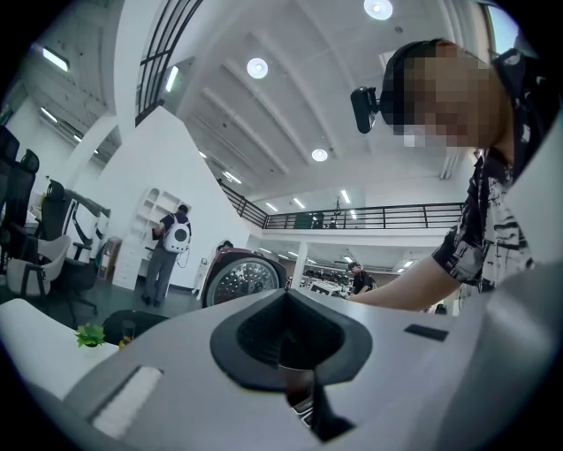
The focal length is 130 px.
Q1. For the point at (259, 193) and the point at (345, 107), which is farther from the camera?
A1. the point at (259, 193)

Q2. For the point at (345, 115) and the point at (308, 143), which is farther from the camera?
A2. the point at (308, 143)

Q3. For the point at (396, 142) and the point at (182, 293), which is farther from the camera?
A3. the point at (396, 142)

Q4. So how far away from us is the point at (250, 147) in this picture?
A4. 18.8 ft

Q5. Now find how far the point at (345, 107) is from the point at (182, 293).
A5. 22.6 ft

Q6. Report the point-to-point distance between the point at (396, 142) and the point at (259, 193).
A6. 24.2 ft

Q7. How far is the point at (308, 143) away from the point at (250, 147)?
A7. 8.8 ft

